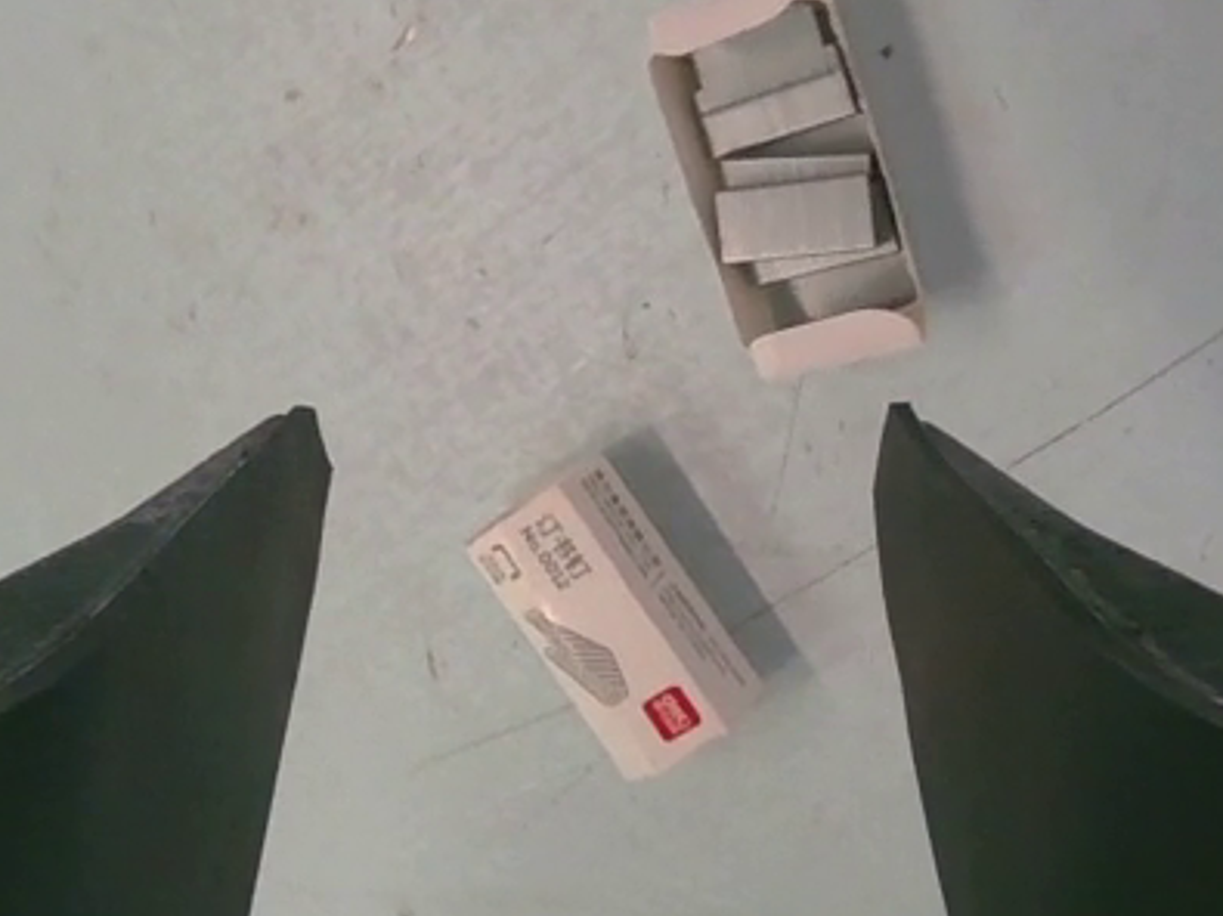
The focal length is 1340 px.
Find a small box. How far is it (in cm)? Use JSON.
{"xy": [592, 586], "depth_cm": 24.1}
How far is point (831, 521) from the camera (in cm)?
24.4
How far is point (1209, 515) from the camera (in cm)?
21.9
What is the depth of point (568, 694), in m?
0.251
